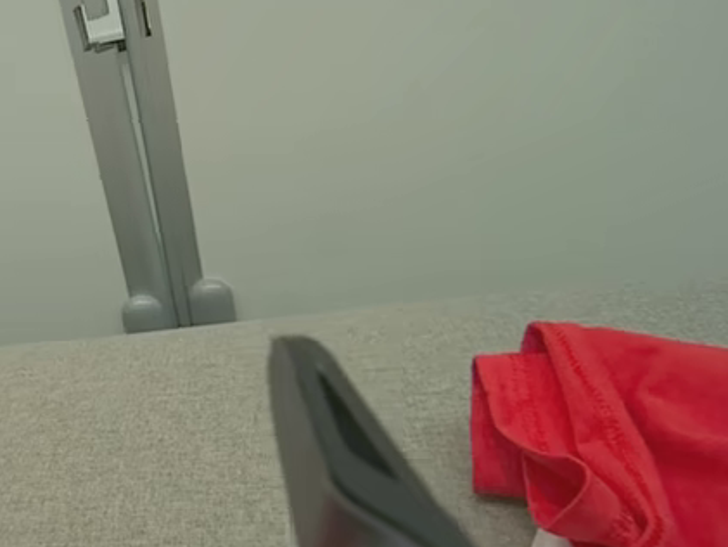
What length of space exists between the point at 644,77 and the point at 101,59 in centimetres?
39.0

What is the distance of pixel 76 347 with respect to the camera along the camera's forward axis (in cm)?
44.0

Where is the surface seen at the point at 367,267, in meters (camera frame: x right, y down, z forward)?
(0.002, -0.005, 0.743)

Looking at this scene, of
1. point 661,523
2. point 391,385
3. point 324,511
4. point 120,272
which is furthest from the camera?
point 120,272

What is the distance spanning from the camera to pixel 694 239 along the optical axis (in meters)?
0.77

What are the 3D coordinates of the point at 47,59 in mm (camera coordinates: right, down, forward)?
(-233, -166, 617)

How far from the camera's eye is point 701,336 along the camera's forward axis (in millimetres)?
425

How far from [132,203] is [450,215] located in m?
0.25

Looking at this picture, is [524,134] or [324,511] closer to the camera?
[324,511]

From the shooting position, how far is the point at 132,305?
71.3 centimetres

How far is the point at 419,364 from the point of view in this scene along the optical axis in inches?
15.87

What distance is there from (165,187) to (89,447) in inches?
14.49

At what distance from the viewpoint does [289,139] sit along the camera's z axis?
68.0 centimetres

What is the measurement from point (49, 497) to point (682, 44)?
55.9cm

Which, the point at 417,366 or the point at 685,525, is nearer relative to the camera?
the point at 685,525

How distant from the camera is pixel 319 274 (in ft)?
2.43

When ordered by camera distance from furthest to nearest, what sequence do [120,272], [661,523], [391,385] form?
[120,272]
[391,385]
[661,523]

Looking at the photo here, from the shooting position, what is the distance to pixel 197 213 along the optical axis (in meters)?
0.69

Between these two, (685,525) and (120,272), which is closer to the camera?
(685,525)

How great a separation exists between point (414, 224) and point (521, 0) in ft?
0.59

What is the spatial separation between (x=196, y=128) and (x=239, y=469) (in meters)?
0.39

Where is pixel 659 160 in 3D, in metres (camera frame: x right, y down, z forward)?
(0.209, -0.084, 0.735)

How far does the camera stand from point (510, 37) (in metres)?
0.67
